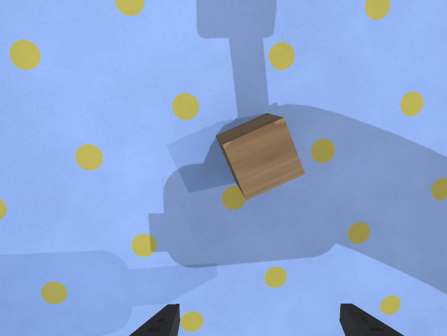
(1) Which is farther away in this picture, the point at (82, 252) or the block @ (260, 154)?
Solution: The point at (82, 252) is more distant.
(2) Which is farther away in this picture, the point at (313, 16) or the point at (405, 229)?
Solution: The point at (405, 229) is more distant.
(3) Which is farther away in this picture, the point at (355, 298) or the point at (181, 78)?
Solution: The point at (355, 298) is more distant.
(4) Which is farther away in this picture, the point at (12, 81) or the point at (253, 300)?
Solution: The point at (253, 300) is more distant.
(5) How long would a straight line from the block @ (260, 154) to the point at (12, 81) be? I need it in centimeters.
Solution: Best guess: 11.3 cm.
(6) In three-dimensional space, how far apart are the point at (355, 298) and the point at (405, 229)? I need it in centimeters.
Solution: approx 4.8 cm
